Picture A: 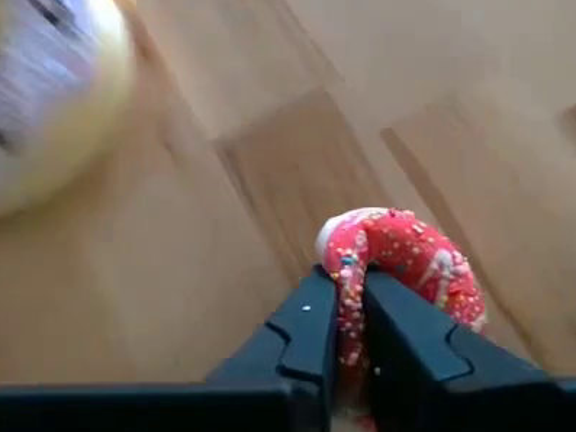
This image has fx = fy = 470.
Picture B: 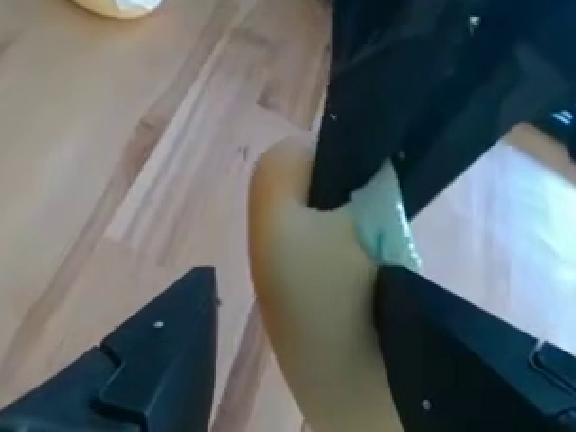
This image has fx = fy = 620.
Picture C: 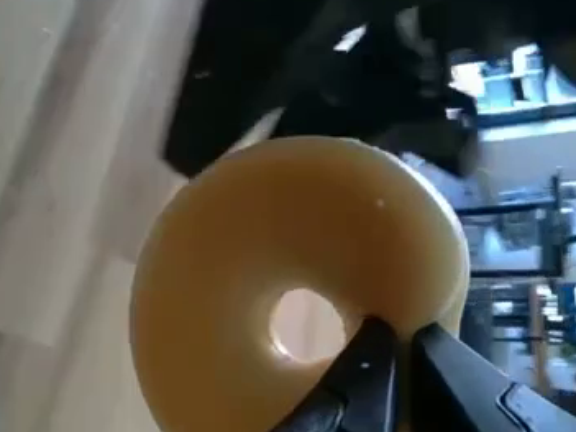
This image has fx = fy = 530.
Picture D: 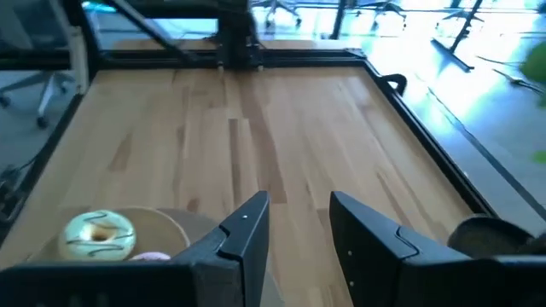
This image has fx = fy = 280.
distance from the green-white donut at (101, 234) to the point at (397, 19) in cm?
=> Around 391.2 centimeters, point to point.
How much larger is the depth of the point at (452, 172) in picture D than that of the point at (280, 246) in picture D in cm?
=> The gap is 11.7 centimeters.
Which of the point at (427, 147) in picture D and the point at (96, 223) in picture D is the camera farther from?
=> The point at (427, 147) in picture D, I'd say.
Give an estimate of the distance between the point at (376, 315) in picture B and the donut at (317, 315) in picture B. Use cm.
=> About 1.1 centimeters.
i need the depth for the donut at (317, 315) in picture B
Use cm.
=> Depth: 11.5 centimeters.
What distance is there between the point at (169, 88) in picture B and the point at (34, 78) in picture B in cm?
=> Somewhere around 8.2 centimeters.
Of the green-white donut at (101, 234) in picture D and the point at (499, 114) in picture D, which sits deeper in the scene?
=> the point at (499, 114) in picture D
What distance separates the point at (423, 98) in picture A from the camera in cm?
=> 13.9 centimeters.
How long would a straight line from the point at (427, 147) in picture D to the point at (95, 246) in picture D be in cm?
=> Just about 59.0 centimeters.
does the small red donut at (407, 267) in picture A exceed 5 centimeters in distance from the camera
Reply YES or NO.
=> YES
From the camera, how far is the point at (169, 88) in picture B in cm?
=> About 38.0 centimeters from the camera.
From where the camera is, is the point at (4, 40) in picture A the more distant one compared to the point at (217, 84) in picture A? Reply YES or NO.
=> NO
